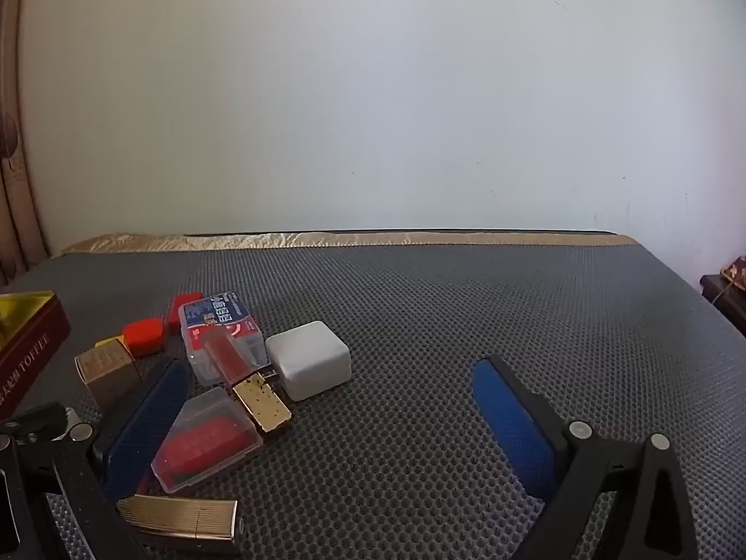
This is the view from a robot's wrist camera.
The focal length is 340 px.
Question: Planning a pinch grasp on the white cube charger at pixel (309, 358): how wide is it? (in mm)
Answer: about 59mm

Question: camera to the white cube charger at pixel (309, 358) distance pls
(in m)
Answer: about 0.260m

